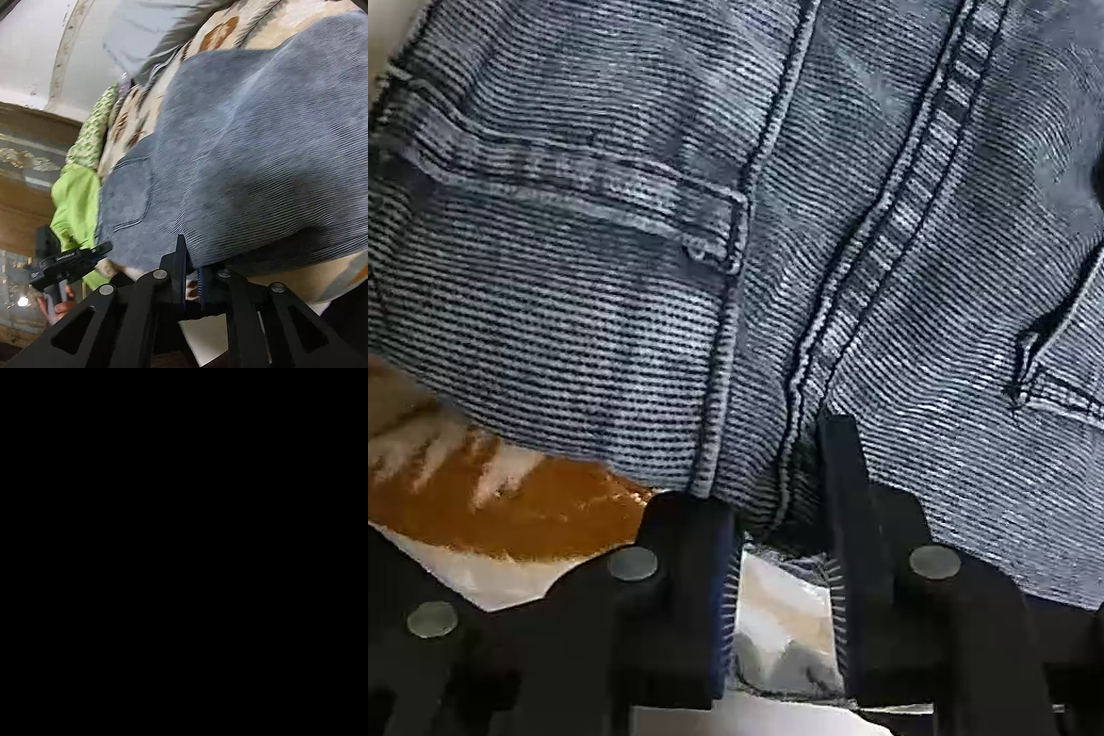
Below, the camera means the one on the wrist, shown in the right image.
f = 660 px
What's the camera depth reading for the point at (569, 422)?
9.8 cm
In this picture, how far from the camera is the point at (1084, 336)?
13.7 cm
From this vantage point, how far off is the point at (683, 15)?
10.0 cm
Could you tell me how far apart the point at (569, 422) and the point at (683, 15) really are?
7.0 cm
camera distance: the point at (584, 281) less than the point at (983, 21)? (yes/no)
yes
